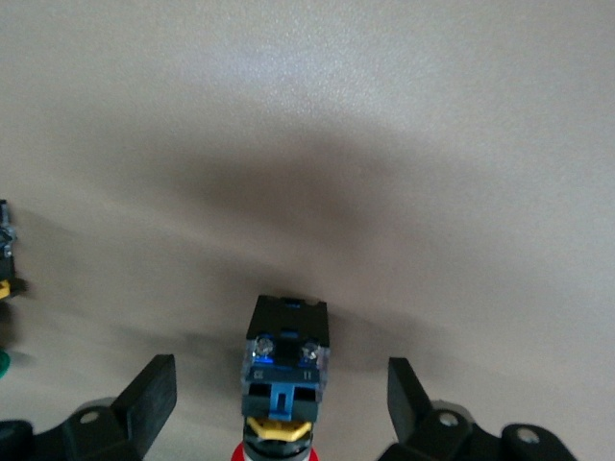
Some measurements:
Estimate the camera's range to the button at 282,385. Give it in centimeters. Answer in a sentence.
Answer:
The button at 282,385 sits about 13.1 cm away.
